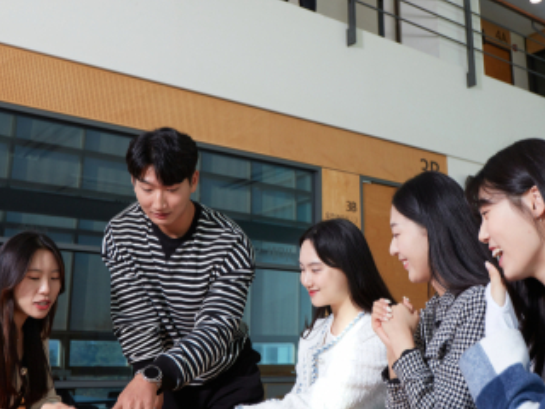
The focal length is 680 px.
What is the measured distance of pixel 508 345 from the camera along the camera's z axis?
3.35ft

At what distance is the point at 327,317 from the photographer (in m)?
2.12

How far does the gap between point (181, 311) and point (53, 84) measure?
1828 millimetres

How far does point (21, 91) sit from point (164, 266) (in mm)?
1708

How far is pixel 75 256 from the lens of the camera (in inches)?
137

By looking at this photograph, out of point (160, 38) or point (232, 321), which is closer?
point (232, 321)

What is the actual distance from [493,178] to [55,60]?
2.81m

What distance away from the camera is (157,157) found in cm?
194

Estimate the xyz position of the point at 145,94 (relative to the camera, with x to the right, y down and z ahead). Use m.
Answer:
(-0.69, -0.60, 3.71)

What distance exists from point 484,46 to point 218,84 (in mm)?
5149

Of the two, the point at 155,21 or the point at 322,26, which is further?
the point at 322,26

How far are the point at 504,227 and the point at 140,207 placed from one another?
1307 mm

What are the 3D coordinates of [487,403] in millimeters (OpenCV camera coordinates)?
(317, 290, 995)

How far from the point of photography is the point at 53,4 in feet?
11.5

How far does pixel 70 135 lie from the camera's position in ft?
11.5

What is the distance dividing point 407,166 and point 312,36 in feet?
3.77

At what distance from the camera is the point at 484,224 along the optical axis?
1.19 metres

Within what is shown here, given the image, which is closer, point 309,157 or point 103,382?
point 103,382

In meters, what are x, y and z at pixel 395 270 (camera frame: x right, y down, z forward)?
(0.86, 0.45, 4.70)

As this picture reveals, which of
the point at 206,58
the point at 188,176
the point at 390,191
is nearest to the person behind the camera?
the point at 188,176

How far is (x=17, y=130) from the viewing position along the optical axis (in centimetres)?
336

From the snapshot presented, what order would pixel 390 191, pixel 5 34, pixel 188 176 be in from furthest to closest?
1. pixel 390 191
2. pixel 5 34
3. pixel 188 176

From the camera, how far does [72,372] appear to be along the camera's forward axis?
343 centimetres
